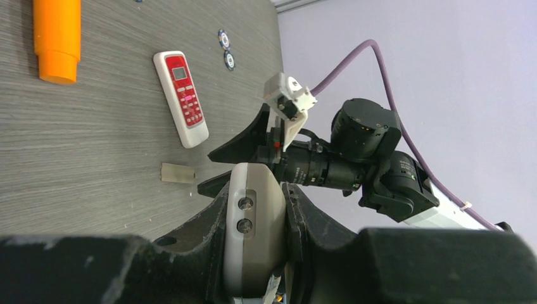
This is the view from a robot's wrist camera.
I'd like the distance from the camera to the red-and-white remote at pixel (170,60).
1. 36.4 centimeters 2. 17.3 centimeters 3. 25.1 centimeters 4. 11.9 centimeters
1
